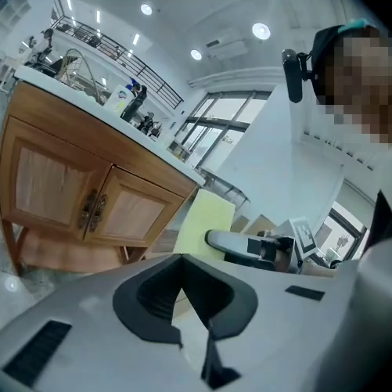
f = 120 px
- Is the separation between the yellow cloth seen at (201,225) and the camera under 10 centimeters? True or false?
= False
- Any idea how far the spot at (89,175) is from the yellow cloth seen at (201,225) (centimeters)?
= 27.2
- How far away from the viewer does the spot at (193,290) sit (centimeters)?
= 8.4
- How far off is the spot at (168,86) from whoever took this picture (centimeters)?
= 422.5
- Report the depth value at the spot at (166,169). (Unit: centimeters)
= 33.2
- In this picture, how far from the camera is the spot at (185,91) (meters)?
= 4.734
